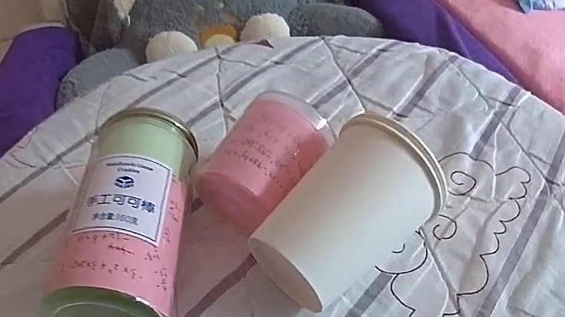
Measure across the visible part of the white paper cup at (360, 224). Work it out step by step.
Real size ≈ 5.9 cm
Opposite edges: (309, 173), (389, 253)
Size in the image = √((389 − 309)² + (253 − 173)²) = 113 px
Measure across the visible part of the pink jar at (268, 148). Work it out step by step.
Real size ≈ 8.3 cm
Opposite edges: (214, 210), (308, 104)
Size in the image = √((308 − 214)² + (210 − 104)²) = 142 px
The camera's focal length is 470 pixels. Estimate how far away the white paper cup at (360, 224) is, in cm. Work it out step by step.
Depth = focal length × real size / size in the image = 470 × 5.9 / 113 = 24.5 cm
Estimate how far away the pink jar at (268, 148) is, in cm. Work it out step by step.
Depth = focal length × real size / size in the image = 470 × 8.3 / 142 = 27.5 cm
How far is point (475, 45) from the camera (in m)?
0.700
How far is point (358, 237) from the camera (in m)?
0.227
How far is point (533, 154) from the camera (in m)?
0.314
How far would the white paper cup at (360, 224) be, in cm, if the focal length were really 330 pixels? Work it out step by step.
Depth = focal length × real size / size in the image = 330 × 5.9 / 113 = 17.2 cm
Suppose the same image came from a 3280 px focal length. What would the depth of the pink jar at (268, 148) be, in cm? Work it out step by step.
Depth = focal length × real size / size in the image = 3280 × 8.3 / 142 = 191.7 cm
